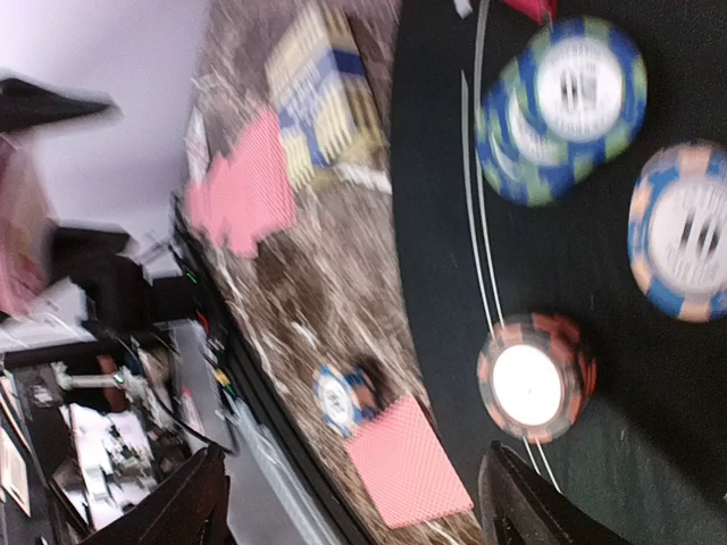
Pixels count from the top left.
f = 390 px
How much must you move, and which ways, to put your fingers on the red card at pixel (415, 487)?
33 mm right, 100 mm down, 58 mm forward.
